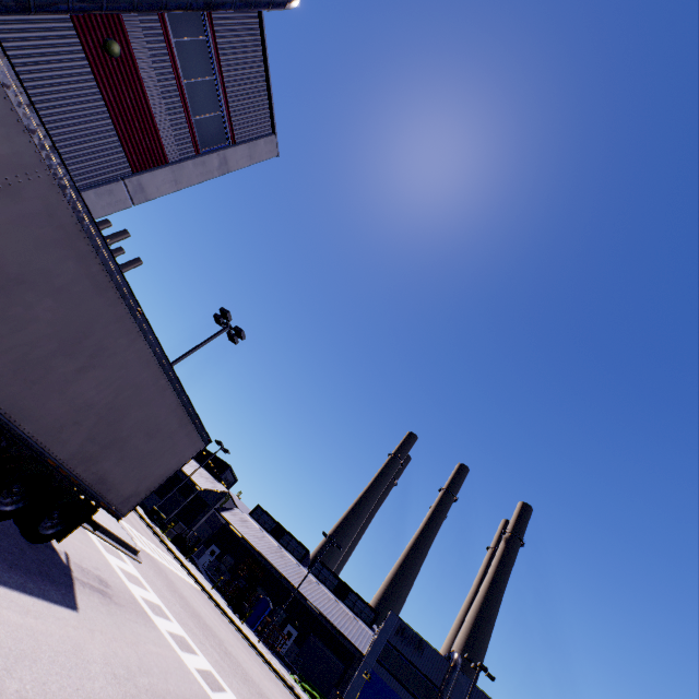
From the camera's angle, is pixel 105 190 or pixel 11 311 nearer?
pixel 11 311

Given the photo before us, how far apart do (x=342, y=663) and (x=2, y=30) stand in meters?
54.2

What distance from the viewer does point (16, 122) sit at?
15.0 feet

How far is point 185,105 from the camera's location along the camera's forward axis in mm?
13117

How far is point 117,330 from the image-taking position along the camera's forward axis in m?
6.77

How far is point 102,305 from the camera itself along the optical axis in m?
6.35

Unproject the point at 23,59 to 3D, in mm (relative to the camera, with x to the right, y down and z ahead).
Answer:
(-8803, -7830, 9438)

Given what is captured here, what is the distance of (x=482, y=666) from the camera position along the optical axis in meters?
27.6

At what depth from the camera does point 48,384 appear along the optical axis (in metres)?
6.20

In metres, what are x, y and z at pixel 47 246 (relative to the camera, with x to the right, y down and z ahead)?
(-4.63, -1.58, 5.36)

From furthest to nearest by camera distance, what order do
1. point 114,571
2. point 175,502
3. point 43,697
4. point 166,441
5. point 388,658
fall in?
1. point 175,502
2. point 388,658
3. point 114,571
4. point 166,441
5. point 43,697

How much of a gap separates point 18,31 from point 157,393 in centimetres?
1030

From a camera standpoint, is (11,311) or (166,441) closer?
(11,311)

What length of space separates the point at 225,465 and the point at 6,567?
47.9m

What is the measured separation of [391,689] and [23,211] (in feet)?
148

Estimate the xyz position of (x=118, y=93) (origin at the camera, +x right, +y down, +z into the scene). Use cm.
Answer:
(-752, -834, 1138)

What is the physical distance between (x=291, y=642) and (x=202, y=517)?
18.0 meters

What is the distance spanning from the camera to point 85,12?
29.1ft

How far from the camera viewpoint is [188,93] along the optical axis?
43.1 feet

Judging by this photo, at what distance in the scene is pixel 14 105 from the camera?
4.47 m

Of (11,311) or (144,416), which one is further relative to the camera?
(144,416)

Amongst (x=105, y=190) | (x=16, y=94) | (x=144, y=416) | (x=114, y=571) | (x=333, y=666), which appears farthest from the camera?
(x=333, y=666)

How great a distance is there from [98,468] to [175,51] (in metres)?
13.7
